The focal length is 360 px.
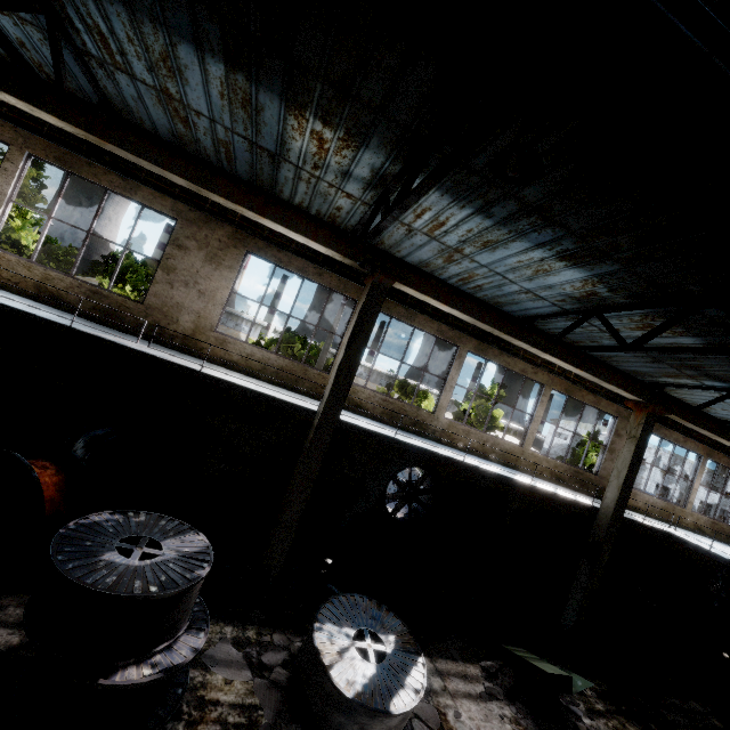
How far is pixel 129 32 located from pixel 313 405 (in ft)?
27.9

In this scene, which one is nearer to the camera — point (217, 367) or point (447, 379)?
point (217, 367)

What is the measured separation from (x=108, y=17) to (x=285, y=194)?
4.96 meters

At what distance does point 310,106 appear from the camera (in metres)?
6.79

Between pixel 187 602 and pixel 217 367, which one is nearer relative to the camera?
pixel 187 602

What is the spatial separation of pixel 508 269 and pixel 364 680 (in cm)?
972

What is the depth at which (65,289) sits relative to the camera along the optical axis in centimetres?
977

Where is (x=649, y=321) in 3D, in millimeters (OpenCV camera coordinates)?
(7931, -1224, 10172)

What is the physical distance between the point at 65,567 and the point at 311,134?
8.30 meters

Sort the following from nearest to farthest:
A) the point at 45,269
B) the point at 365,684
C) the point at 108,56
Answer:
the point at 365,684 < the point at 108,56 < the point at 45,269

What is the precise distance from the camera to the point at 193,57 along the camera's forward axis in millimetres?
6668

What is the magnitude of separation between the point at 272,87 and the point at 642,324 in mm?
11158

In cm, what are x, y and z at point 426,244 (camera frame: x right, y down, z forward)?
(177, -350, 1061)

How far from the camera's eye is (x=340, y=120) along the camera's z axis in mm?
6859

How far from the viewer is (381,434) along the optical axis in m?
9.85

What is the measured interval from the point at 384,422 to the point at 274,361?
4.26 metres

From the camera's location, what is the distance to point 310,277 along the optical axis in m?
11.5

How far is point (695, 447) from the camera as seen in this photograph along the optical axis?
16.9 meters

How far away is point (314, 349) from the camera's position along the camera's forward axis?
88.0ft

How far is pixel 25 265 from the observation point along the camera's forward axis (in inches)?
374

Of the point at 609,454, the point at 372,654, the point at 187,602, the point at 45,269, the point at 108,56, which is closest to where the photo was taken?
the point at 187,602

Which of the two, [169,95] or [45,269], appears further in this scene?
[45,269]

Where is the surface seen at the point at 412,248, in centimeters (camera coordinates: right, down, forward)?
(145, -358, 1118)
